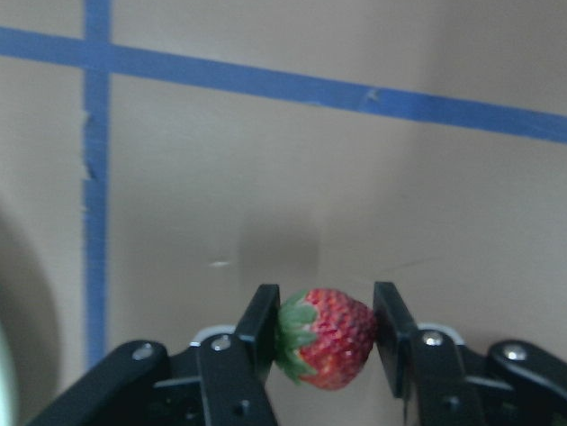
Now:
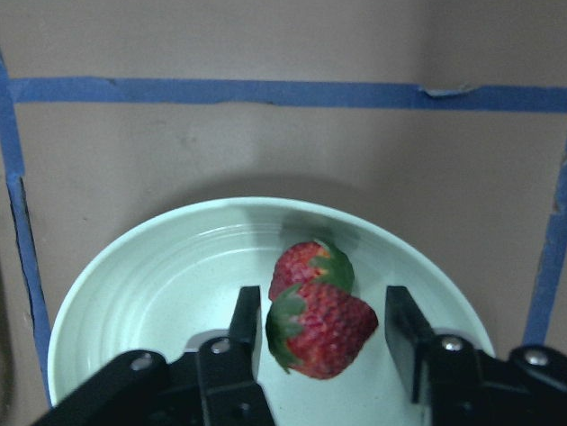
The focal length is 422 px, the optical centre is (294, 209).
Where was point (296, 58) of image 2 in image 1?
out of view
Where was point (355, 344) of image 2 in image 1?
moved
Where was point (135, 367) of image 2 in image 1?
on the gripper
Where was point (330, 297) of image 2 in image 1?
moved
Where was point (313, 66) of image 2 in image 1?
out of view
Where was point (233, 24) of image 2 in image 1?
out of view
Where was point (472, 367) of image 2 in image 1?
on the gripper
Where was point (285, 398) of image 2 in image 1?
out of view
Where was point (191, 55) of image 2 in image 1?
out of view
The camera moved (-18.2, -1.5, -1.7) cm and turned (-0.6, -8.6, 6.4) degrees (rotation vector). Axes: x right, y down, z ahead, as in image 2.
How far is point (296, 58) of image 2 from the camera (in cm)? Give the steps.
Match in image 1: out of view, so can't triangulate
Depth ≈ 16.5 cm
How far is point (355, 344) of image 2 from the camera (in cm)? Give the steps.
Match in image 1: it moved, so can't triangulate
Depth ≈ 14.3 cm
